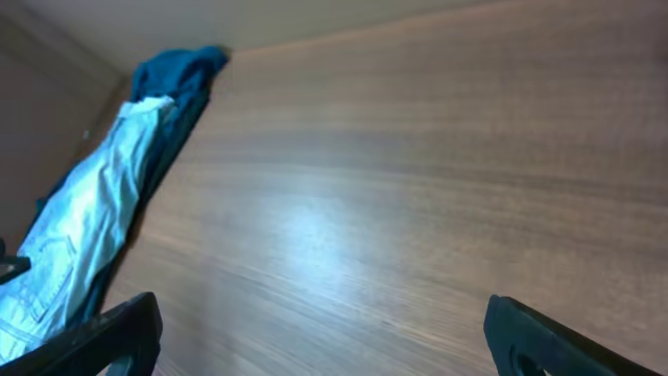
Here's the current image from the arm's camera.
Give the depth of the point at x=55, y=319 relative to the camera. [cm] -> about 50.9 cm
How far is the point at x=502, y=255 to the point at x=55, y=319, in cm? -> about 62.2 cm
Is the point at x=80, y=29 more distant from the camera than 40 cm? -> yes
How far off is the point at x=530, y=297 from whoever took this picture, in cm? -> about 25.4 cm
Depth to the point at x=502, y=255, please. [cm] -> about 27.5 cm
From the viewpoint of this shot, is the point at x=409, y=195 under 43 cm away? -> yes
